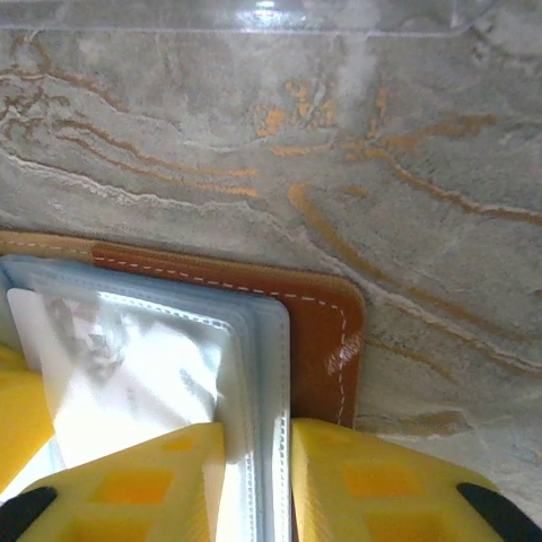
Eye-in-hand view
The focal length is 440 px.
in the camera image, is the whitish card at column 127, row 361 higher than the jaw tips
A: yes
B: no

A

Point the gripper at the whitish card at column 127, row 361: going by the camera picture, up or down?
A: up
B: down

A

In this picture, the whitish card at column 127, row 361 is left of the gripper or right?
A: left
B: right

A

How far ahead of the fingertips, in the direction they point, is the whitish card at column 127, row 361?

0.009 meters

